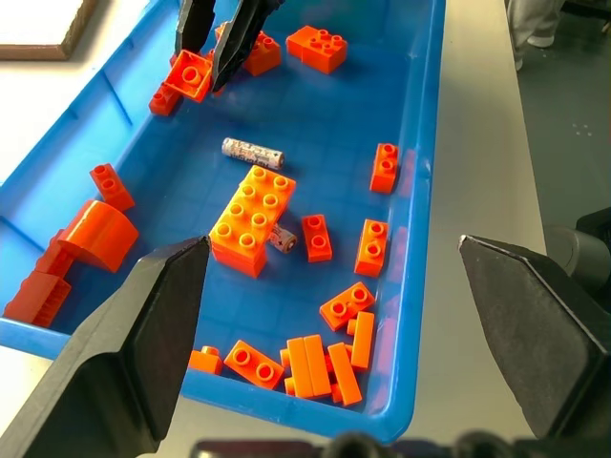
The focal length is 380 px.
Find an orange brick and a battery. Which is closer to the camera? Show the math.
Orange brick: at (372, 247), depth ≈ 22.0 cm
Battery: at (251, 153), depth ≈ 26.5 cm
Compare the depths: 22.0 < 26.5
Answer: orange brick
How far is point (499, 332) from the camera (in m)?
0.082
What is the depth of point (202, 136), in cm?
28.7
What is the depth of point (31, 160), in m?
0.208
